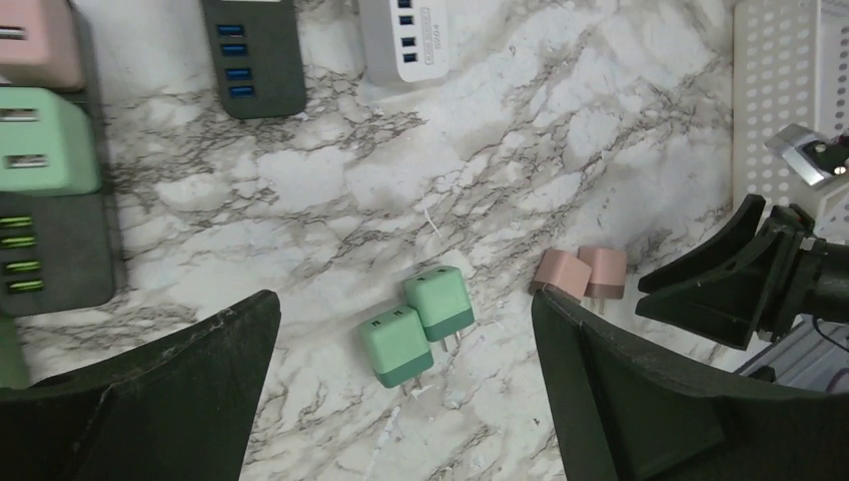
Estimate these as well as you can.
The white power strip and the green plug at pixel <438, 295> differ in distance from the gripper's fingertips, and the farther object is the white power strip.
Sliding the green socket block at pixel <390, 333> over to the white power strip would move it in the image in this vertical direction: up.
Relative to the gripper, the green socket block at pixel <390, 333> is on the left.
